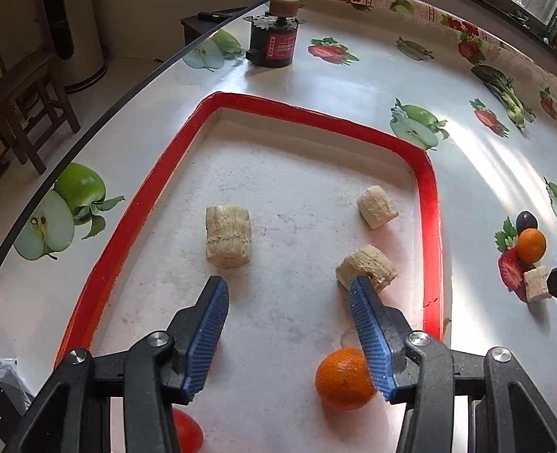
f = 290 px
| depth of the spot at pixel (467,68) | 0.435 metres |
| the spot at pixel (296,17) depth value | 0.428 metres |
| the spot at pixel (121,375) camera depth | 0.069 metres |
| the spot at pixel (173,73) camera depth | 0.267 metres |
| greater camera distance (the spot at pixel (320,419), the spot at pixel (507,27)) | the spot at pixel (507,27) |
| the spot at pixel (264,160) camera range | 0.238 metres |
